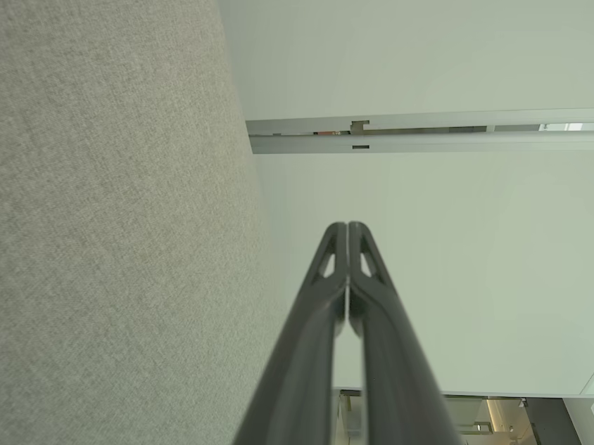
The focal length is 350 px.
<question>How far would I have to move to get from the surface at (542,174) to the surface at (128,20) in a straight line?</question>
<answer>74.4 cm</answer>
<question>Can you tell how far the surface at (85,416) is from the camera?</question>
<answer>18.0 cm</answer>
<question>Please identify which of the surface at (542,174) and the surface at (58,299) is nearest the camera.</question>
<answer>the surface at (58,299)</answer>
